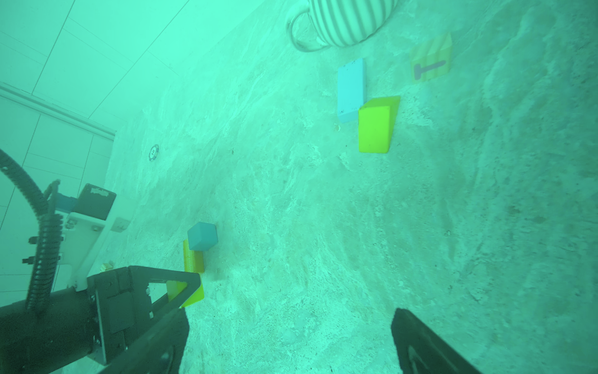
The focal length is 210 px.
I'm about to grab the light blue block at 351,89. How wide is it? Maybe 3.1 centimeters.
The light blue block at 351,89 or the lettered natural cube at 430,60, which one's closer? I'd say the lettered natural cube.
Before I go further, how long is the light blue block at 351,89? I'd say 6.4 centimeters.
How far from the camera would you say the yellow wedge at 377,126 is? 20.1 centimeters or so.
